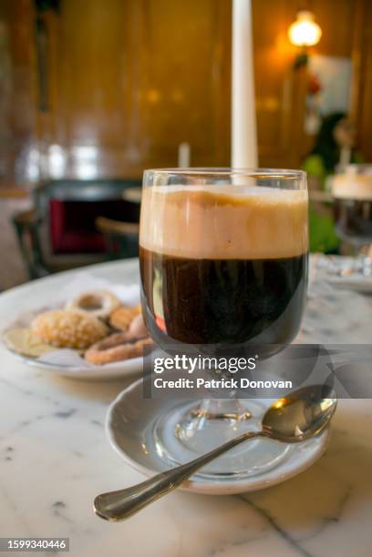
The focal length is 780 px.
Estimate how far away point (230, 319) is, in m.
0.36
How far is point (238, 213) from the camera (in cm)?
35.4
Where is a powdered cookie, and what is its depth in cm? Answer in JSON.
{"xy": [68, 329], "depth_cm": 45.4}
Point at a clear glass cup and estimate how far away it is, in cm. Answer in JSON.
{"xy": [222, 291], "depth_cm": 36.2}
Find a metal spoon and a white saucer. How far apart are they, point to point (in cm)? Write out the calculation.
Metal spoon: pixel (274, 425), depth: about 35.3 cm
White saucer: pixel (148, 461), depth: about 34.2 cm
Difference across the image: about 5.8 cm
Depth difference = 35.3 - 34.2 = 1.1 cm
Distance = sqrt(difference across the image^2 + depth difference^2) = sqrt(5.8^2 + 1.1^2) = 5.9 cm
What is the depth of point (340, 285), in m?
0.61
